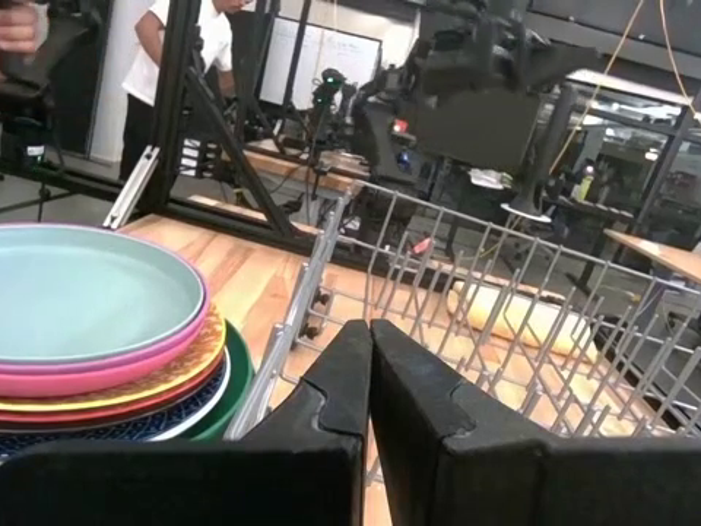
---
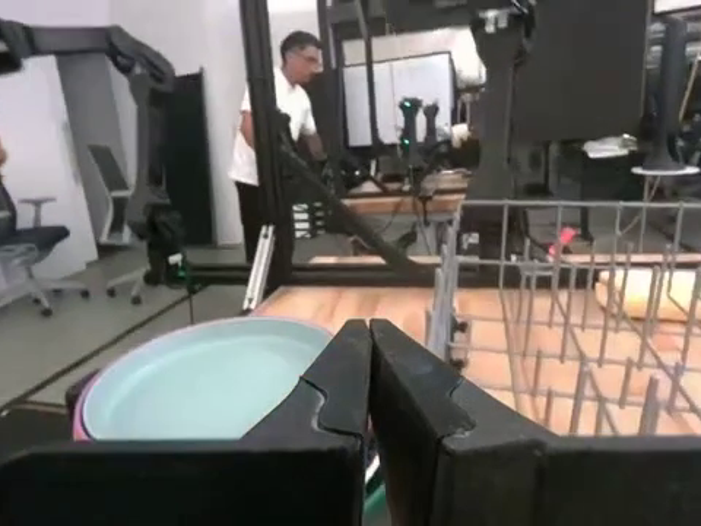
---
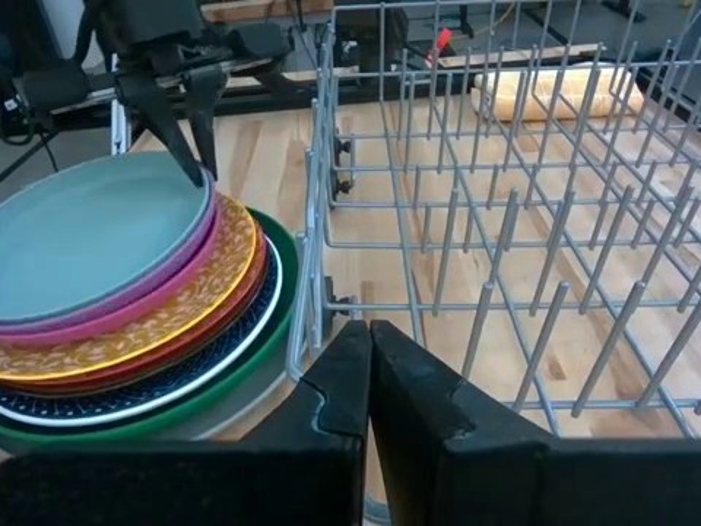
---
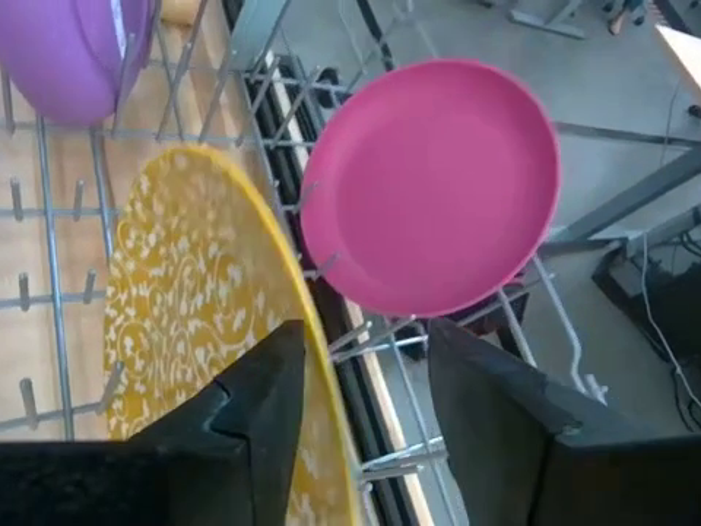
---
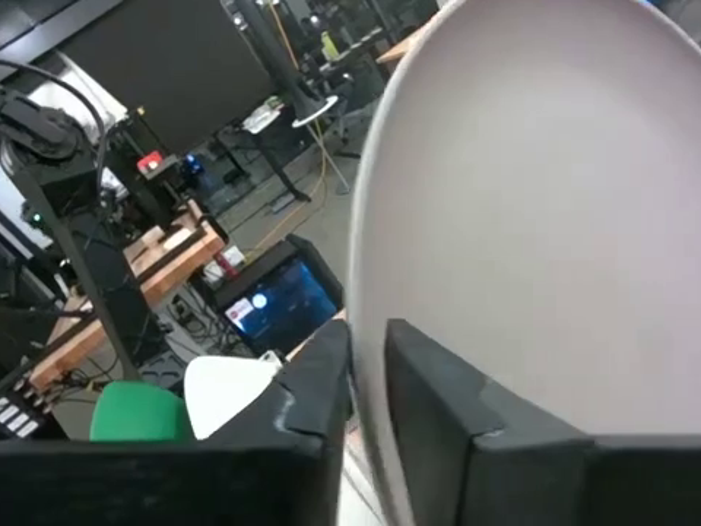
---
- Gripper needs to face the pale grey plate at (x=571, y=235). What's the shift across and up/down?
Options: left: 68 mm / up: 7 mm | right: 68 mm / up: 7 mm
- right: 68 mm / up: 7 mm
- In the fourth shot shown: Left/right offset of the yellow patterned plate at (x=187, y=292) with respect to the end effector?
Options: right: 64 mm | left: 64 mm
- left: 64 mm
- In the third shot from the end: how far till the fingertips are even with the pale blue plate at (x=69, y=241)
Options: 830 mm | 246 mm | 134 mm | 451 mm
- 246 mm
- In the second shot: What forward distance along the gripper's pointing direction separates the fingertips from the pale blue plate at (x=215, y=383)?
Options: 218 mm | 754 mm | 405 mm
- 218 mm
